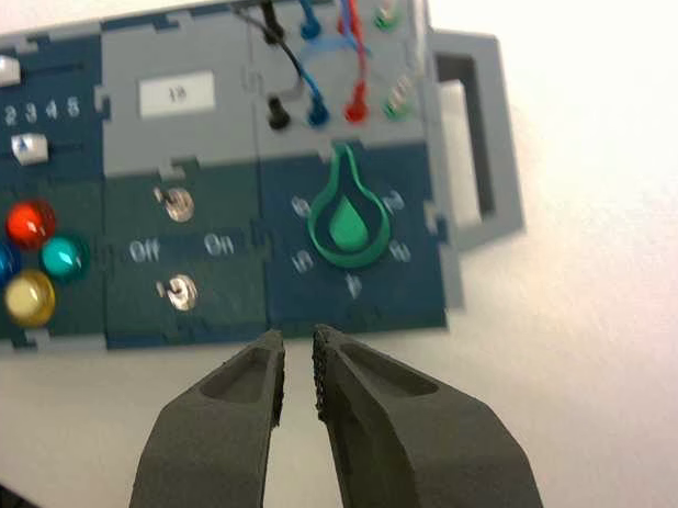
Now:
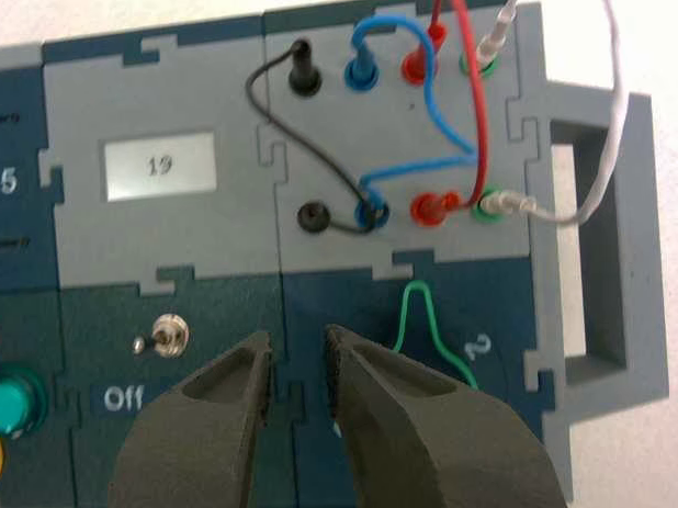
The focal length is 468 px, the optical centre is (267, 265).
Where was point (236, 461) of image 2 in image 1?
on the gripper
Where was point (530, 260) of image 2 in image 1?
[425, 143]
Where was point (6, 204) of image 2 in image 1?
[69, 121]
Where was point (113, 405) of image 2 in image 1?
[136, 256]
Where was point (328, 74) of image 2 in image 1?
[289, 30]
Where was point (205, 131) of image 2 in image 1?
[207, 70]
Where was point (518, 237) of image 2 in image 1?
[417, 128]
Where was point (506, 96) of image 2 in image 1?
[404, 37]
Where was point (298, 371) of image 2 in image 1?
[268, 224]
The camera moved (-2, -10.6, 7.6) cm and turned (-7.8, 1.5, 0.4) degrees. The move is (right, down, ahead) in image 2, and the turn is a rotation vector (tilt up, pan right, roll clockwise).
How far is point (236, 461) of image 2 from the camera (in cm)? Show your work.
Match in image 1: it moves with the camera, so can't triangulate
Depth by eye ≈ 7.0 cm
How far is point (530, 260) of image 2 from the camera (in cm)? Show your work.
Match in image 1: (425, 143)
Lens distortion: small
With the camera's turn undone = (425, 143) rotated by (7.8, -1.5, -0.4) degrees = (417, 72)
Parallax in y = 72 - 260 = -188 px
Pixels from centre = 72 - 265 = -193 px
Depth = (focal length * move down - pixels from centre * move ahead) / parallax = (468 * (-10.6) - (-193) * 7.6) / (-188) = (-4960.8 - (-1466.8)) / (-188) = -3494 / (-188) = 18.6 cm
